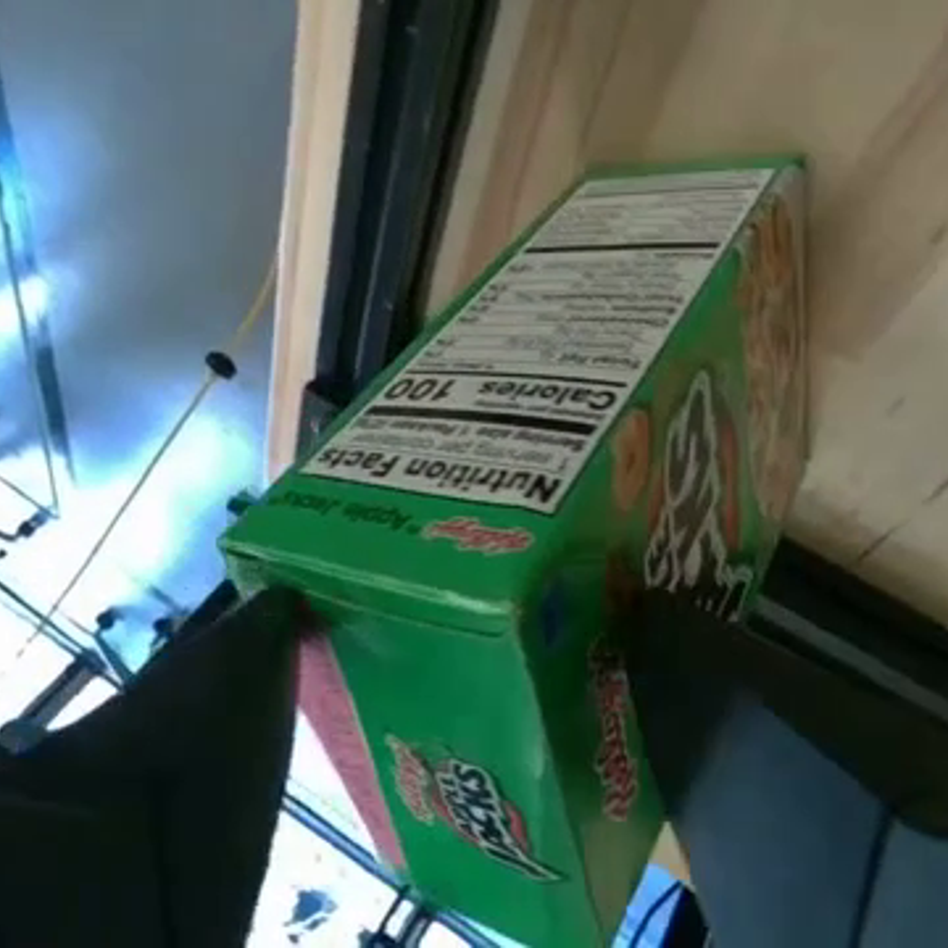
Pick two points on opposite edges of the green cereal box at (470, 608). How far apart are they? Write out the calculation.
Actual span: about 12.3 cm
Edge pixels: (374, 846), (650, 168)
Span in the image = sqrt((650 - 374)^2 + (846 - 168)^2) = 732 px
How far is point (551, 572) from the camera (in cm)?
8.5
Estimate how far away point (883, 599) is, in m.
0.195
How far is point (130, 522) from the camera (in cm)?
252.2
